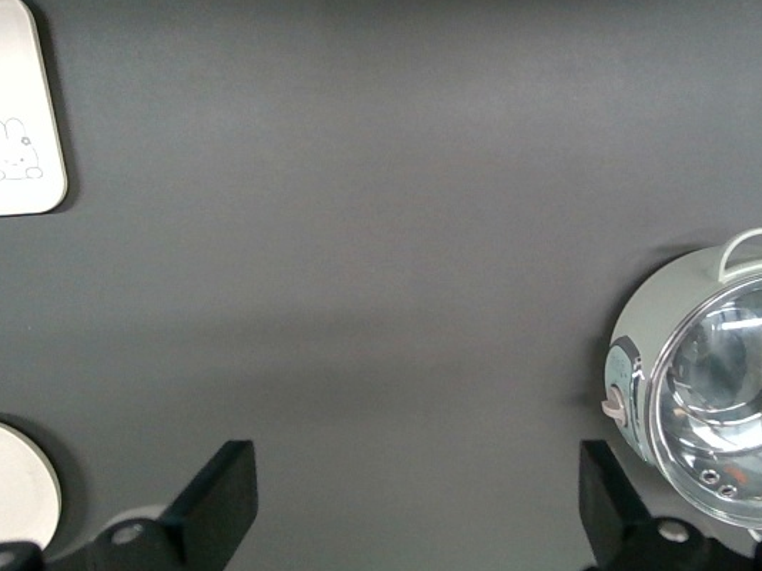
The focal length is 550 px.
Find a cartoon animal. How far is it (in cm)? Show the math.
Position in the image: (13, 156)
Endpoints: (11, 119), (15, 178)
Apparent span = sqrt((15 - 11)^2 + (178 - 119)^2) = 59 px
Actual span: about 6.2 cm
Distance from the camera = focal length * actual span / apparent span = 550 * 6.2 / 59 = 57.8 cm
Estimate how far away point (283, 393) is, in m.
0.631
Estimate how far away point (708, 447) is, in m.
0.518
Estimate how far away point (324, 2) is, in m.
0.549
